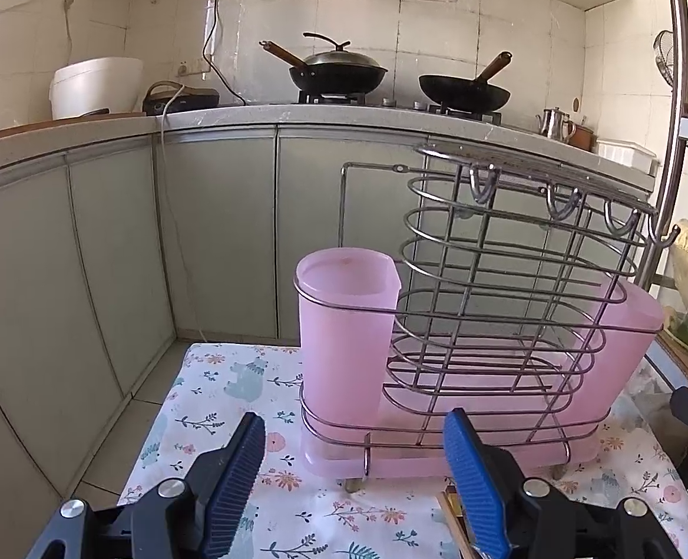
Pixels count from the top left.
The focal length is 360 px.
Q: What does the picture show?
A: A robot gripper faces a wire rack with pink plastic cups on a floral-covered table in a kitchen.
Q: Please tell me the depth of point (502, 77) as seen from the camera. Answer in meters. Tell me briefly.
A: Maybe 1.248 m.
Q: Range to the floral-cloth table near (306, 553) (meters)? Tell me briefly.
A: Maybe 0.192 m.
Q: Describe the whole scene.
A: A metal wire rack with pink plastic holders and a pink base stands on a table covered in a white floral cloth, with two gripper fingers in front of it. Behind it is a kitchen counter with pale cabinet doors, and two dark pans sit on burners on top. The walls are covered in light tiles.
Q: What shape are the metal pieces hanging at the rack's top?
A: They are curved hooks.
